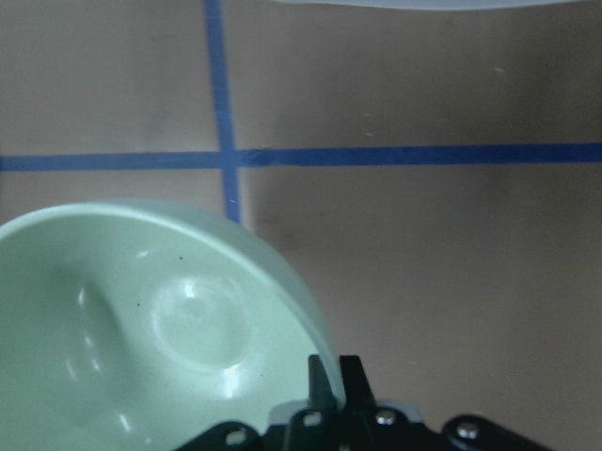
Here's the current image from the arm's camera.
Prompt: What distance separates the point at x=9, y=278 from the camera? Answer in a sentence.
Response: The camera is separated from the point at x=9, y=278 by 148 millimeters.

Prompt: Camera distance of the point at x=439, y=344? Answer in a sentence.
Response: The point at x=439, y=344 appears at a camera distance of 262 millimeters.

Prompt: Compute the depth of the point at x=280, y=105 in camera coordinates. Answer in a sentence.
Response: The camera sees the point at x=280, y=105 at a depth of 245 millimeters.

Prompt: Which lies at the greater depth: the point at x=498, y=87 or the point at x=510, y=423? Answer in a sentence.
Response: Of the two, the point at x=498, y=87 and the point at x=510, y=423, the farther is the point at x=510, y=423.

